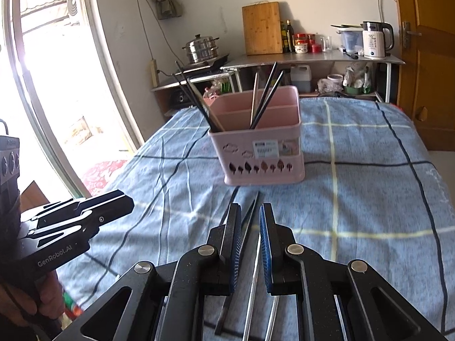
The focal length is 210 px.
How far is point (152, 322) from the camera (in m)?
0.05
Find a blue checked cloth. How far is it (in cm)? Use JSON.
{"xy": [371, 198], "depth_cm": 27.5}
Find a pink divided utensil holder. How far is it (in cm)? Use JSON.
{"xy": [265, 154], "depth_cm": 32.9}
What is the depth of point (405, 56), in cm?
92.3
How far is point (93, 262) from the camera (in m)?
0.26
